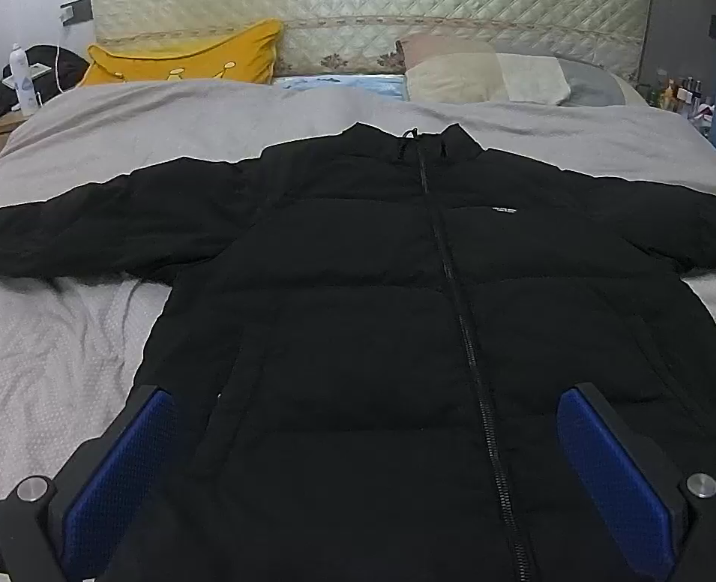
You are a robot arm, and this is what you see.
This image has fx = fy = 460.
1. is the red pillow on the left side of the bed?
no red one, it's yellow
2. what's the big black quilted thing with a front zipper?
a puffer jacket
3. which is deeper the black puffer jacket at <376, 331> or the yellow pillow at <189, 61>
I'd go with the yellow pillow.
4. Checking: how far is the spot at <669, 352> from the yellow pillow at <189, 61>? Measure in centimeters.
It's about 124.7 centimetres.
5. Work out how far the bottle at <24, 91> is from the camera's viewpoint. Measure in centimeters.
99.3 centimetres or so.
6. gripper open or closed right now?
The gripper is open, with its two fingers spread wide apart.
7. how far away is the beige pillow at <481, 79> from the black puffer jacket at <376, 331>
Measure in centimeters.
Close to 82.5 centimetres.
